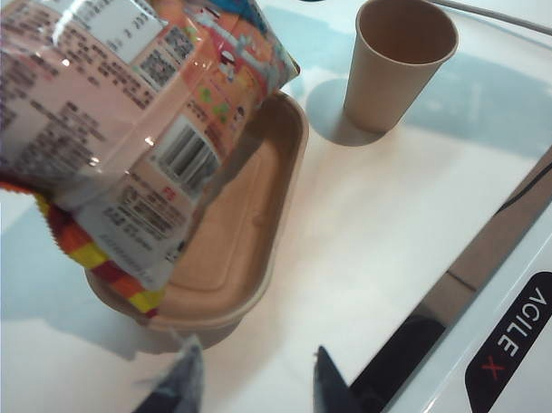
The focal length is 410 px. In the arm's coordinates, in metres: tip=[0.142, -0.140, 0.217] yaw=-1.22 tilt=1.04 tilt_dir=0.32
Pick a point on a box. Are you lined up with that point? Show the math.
Box: pixel (255, 241)
Going straight down, the gripper lands at: (263, 411)
Error right in the image ≈ -0.013 m
Error up in the image ≈ 0.110 m
Image right, in the arm's axes = (cos(yaw), sin(yaw)) = (cos(-1.22), sin(-1.22)) = (0.344, -0.939)
Image up, in the arm's axes = (-sin(yaw), cos(yaw)) = (0.939, 0.344)
Move = error right × image right + error up × image up = -0.013 × (0.344, -0.939) + 0.110 × (0.939, 0.344) = (0.099, 0.050) m
New position = tip + move = (0.142, -0.140) + (0.099, 0.050) = (0.241, -0.090) m
Length of the move = √(0.099² + 0.050²) = 0.111 m
Lined up (within 0.02 m)? 0.111 ≥ 0.02, so no
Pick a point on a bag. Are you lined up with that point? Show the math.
Bag: pixel (119, 114)
Going straight down, the gripper lands at: (263, 411)
Error right in the image ≈ -0.060 m
Error up in the image ≈ 0.090 m
Image right, in the arm's axes = (cos(yaw), sin(yaw)) = (cos(-1.22), sin(-1.22)) = (0.344, -0.939)
Image up, in the arm's axes = (-sin(yaw), cos(yaw)) = (0.939, 0.344)
Move = error right × image right + error up × image up = -0.060 × (0.344, -0.939) + 0.090 × (0.939, 0.344) = (0.064, 0.087) m
New position = tip + move = (0.142, -0.140) + (0.064, 0.087) = (0.206, -0.053) m
Length of the move = √(0.064² + 0.087²) = 0.108 m
Lined up (within 0.02 m)? 0.108 ≥ 0.02, so no
